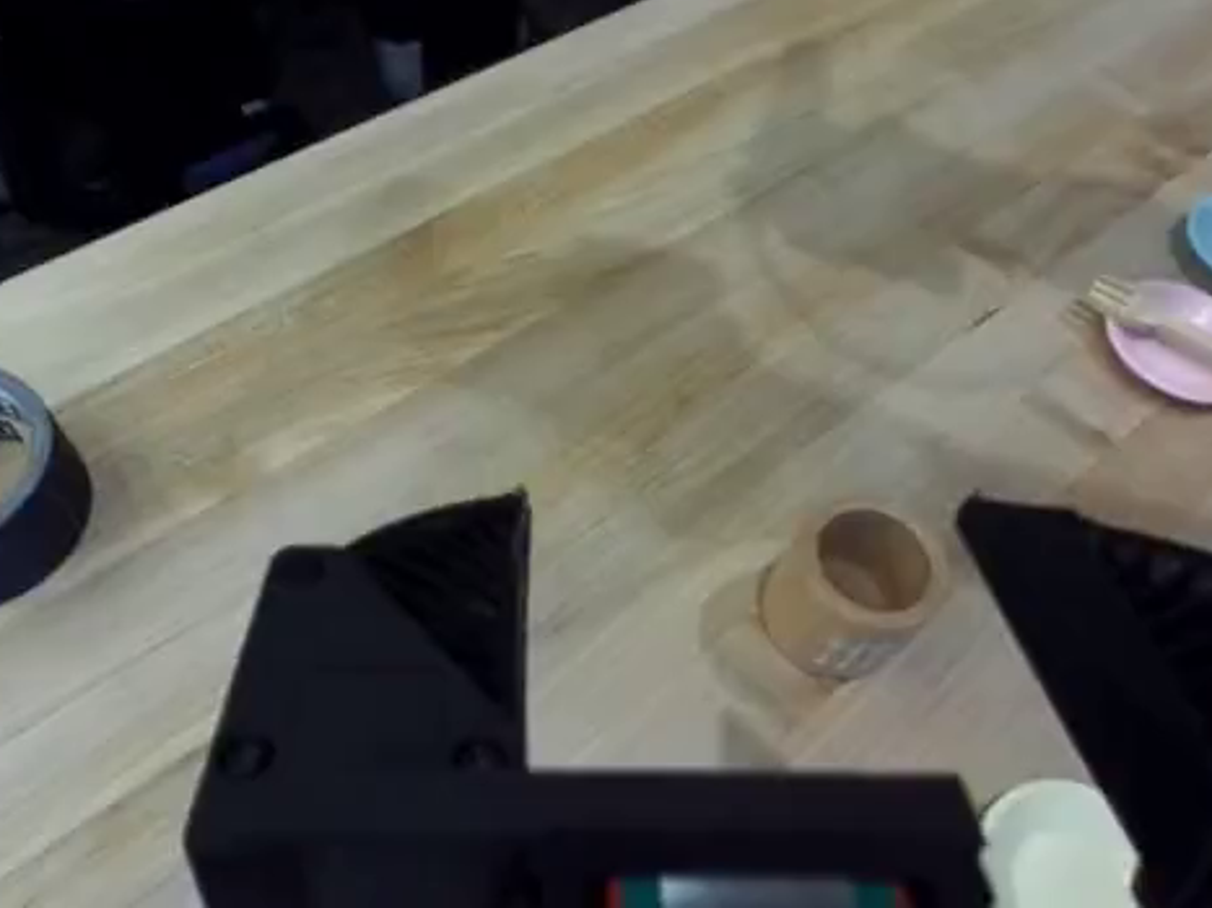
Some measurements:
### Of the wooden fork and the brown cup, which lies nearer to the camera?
brown cup

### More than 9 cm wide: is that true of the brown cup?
No.

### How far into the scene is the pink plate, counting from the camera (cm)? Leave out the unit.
48.5

